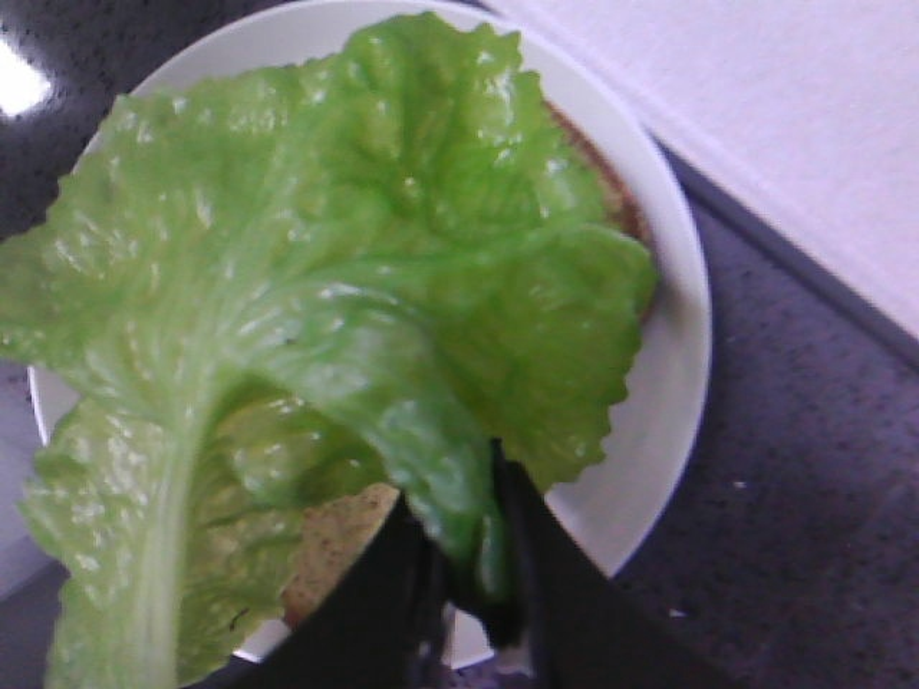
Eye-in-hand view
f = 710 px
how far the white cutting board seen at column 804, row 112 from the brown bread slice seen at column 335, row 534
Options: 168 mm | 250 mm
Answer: 168 mm
